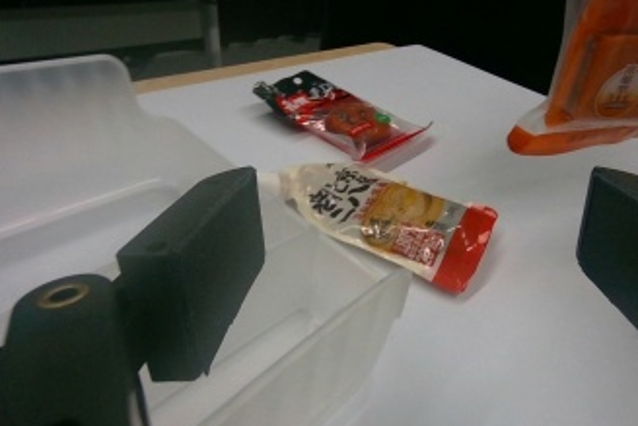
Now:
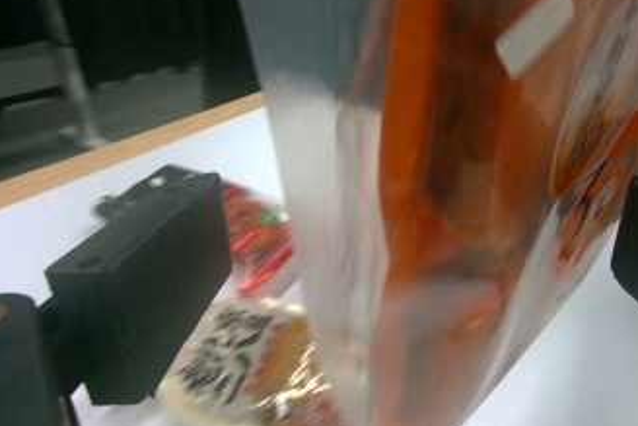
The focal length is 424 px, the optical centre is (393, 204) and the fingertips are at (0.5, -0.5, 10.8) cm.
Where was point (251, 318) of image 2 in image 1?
[362, 177]
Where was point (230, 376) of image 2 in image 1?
[343, 208]
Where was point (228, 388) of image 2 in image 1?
[341, 214]
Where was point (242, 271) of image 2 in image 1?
[357, 149]
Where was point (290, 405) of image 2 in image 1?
[387, 231]
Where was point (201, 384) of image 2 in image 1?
[322, 207]
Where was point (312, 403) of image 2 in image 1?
[403, 232]
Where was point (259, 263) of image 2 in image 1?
[371, 148]
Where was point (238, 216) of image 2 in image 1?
[357, 112]
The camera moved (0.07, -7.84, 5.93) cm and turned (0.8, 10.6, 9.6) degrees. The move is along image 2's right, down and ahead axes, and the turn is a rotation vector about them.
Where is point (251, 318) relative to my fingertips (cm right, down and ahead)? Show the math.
In image 1: (362, 177)
Lens distortion: small
With the camera's turn undone = (362, 177) rotated by (-0.8, -10.6, -9.6) degrees = (278, 195)
Parallax in y = 195 - 318 = -123 px
Pixels from centre = 195 - 204 = -9 px
Depth = (focal length * move down - pixels from centre * move ahead) / parallax = (424 * (-7.84) - (-9) * 5.93) / (-123) = (-3324.16 - (-53.37)) / (-123) = -3270.79 / (-123) = 26.6 cm
Right of the camera = (x - centre x) * depth / focal length = (251 - 393) * 26.6 / 424 = -8.9 cm
Down from the camera = (y - centre y) * depth / focal length = (318 - 204) * 26.6 / 424 = 7.2 cm
Offset = (right, down, depth) - fingertips = (-8.9, 7.2, 26.6) - (0.5, -0.5, 10.8) = (-9.4, 7.7, 15.8) cm
Would closing now pinch that exact spot? no
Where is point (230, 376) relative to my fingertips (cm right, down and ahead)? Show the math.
In image 1: (343, 208)
Lens distortion: small
With the camera's turn undone = (343, 208) rotated by (-0.8, -10.6, -9.6) degrees = (263, 230)
Parallax in y = 230 - 376 = -146 px
Pixels from centre = 230 - 204 = 26 px
Depth = (focal length * move down - pixels from centre * move ahead) / parallax = (424 * (-7.84) - 26 * 5.93) / (-146) = (-3324.16 - 154.18) / (-146) = -3478.34 / (-146) = 23.8 cm
Right of the camera = (x - centre x) * depth / focal length = (230 - 393) * 23.8 / 424 = -9.1 cm
Down from the camera = (y - centre y) * depth / focal length = (376 - 204) * 23.8 / 424 = 9.7 cm
Offset = (right, down, depth) - fingertips = (-9.1, 9.7, 23.8) - (0.5, -0.5, 10.8) = (-9.6, 10.2, 13.0) cm
Would closing now pinch that exact spot? no
